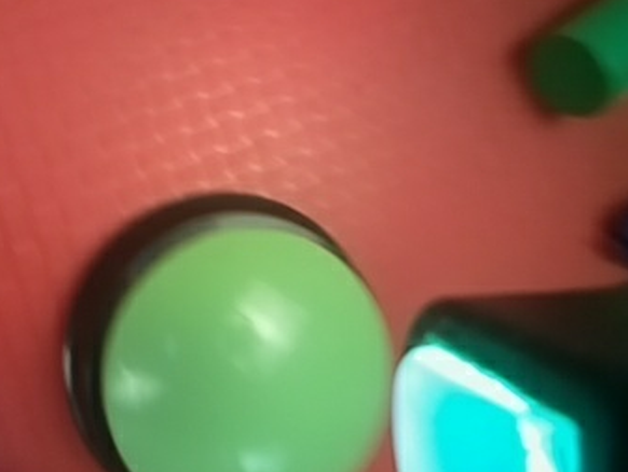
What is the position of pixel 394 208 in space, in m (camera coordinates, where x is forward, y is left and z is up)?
(0.199, -0.025, 0.009)

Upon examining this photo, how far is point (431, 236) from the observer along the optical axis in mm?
204

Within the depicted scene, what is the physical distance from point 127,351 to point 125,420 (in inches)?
0.61

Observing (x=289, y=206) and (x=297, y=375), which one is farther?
(x=289, y=206)

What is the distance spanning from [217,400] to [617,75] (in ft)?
0.495

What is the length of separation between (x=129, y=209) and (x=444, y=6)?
0.123 m

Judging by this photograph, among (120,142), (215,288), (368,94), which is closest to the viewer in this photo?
(215,288)

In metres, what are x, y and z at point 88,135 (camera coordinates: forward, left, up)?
(0.161, 0.061, 0.027)

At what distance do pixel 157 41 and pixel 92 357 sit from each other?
0.292 feet

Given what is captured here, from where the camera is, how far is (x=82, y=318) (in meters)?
0.157

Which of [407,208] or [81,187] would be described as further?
[407,208]

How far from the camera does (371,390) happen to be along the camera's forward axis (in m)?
0.158

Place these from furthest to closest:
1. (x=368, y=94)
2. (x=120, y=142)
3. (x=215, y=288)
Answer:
(x=368, y=94)
(x=120, y=142)
(x=215, y=288)

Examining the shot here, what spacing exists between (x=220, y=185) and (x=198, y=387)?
2.39 inches

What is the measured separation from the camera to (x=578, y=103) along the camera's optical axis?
8.10 inches

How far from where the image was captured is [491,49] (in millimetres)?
213

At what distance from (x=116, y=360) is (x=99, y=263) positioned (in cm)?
3.7

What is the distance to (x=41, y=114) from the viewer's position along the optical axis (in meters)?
0.156

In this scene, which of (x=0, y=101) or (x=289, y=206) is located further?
(x=289, y=206)

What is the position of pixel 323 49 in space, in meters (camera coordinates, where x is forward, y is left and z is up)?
(0.189, -0.004, 0.057)

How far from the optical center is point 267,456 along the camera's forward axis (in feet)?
0.481

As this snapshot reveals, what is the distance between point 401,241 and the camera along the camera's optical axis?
20.0 centimetres

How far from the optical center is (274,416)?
0.147 metres
